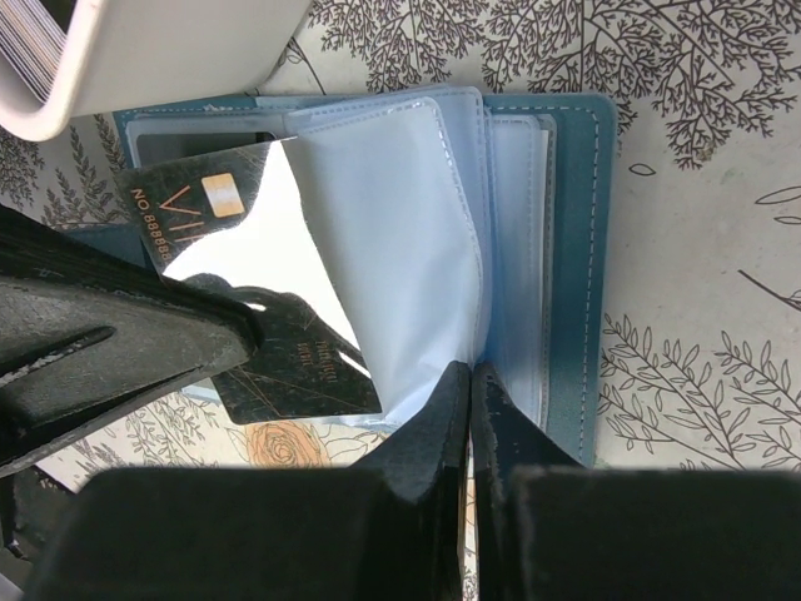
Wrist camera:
Q: Suppose a fan blew on the card holder at pixel (571, 251) from the side that faces away from the centre of the picture. Which way would it get pushed, right or left?
1. left
2. right
A: 1. left
Q: Which direction, left or right, in the camera's frame, would you tell someone to slide the gripper so it sits level with the dark card at pixel (208, 202) side to side?
1. right
2. left
A: 2. left
